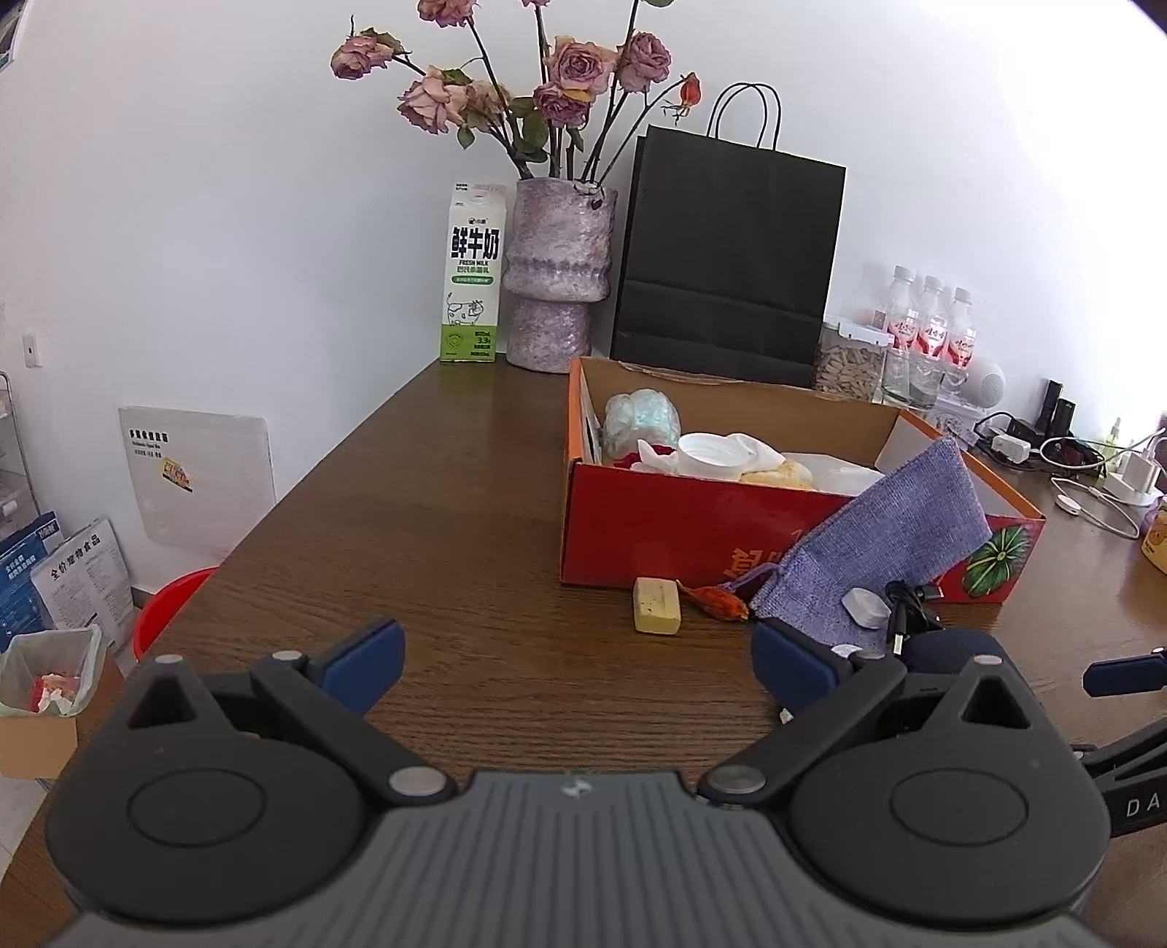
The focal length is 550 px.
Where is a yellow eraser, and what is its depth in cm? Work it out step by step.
Position in the image: (657, 606)
Edge pixels: (632, 606), (680, 606)
Span in pixels = 680 - 632 = 48 px
Real span ≈ 2.4 cm
Distance from the camera = focal length · real span / span in pixels = 550 · 2.4 / 48 = 27.5 cm
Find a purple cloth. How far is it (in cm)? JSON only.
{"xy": [898, 540], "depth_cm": 26.4}
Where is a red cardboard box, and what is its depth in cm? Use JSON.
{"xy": [657, 526], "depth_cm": 26.5}
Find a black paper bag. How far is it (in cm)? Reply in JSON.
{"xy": [730, 263], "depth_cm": 59.6}
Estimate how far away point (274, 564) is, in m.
0.27
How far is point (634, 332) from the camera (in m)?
0.64
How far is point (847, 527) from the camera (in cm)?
25.6
